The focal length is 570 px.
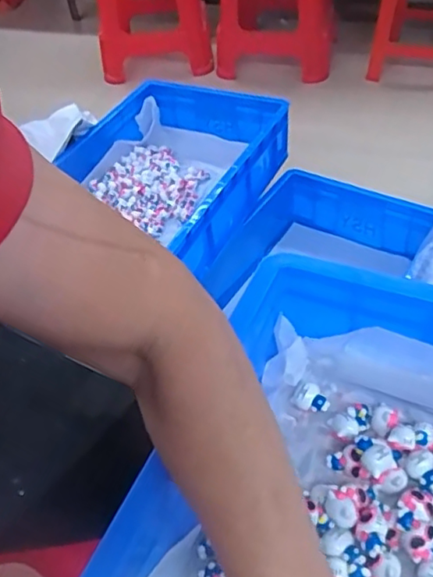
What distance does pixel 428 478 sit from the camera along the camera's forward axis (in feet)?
1.48

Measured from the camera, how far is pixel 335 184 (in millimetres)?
1399

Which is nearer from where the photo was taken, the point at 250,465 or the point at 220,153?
the point at 250,465

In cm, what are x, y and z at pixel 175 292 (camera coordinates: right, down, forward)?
(-2.2, 0.2, 31.9)

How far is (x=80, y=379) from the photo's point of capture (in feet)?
1.65

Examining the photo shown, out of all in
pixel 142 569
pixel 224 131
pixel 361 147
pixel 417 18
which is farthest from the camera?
pixel 417 18

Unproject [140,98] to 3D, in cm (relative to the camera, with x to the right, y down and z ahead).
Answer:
(-20.8, -52.4, 158.3)

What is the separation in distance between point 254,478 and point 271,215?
4.023ft

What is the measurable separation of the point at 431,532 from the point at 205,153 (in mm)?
1285

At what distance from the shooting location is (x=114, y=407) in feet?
1.62

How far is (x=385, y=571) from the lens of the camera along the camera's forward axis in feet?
1.32

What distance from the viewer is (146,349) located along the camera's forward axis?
1.040 ft

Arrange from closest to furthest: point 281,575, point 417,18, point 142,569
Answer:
point 281,575, point 142,569, point 417,18

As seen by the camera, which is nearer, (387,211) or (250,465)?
(250,465)

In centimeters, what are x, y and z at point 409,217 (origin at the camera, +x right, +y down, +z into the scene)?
(45.3, -16.6, 132.1)

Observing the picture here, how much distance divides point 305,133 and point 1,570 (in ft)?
4.52

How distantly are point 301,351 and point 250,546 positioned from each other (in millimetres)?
216

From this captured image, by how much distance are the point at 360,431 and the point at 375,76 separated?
199.3cm

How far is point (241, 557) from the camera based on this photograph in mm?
301

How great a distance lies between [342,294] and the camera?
489 millimetres

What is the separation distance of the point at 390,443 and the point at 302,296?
143mm

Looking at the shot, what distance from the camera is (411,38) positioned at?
2374 millimetres

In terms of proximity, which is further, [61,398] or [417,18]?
[417,18]
